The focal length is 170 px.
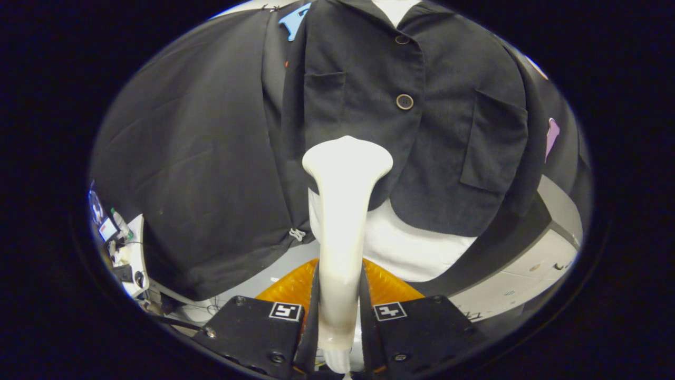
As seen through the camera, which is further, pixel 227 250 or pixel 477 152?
pixel 227 250

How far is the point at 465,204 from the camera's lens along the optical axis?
0.670 feet

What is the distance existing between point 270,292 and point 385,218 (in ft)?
0.759

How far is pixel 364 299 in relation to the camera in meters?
0.080

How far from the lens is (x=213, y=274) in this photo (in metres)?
0.794

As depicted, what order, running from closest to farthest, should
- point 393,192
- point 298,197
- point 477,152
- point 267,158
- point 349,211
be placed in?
point 349,211 < point 477,152 < point 393,192 < point 267,158 < point 298,197

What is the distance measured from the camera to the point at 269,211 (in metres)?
1.090

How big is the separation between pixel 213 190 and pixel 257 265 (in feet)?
2.482

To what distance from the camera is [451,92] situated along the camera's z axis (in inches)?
5.71

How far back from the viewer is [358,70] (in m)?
0.180

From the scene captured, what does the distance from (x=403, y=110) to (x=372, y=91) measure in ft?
0.173

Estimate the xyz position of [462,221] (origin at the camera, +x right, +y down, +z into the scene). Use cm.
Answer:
(18.8, 5.3, 21.3)

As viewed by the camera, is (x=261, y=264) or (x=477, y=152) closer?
(x=477, y=152)

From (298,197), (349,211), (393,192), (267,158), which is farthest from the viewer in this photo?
(298,197)

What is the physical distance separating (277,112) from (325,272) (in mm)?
852

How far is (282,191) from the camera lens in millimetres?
1138

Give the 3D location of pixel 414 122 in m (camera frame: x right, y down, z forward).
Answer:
(0.094, -0.104, 0.188)

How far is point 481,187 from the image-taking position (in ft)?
0.604

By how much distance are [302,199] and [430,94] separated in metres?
1.220

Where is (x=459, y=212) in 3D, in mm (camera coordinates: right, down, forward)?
(177, 35, 212)

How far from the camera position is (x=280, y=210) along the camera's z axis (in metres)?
1.160

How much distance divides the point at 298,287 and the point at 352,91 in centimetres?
26.6

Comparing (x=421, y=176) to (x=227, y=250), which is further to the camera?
(x=227, y=250)
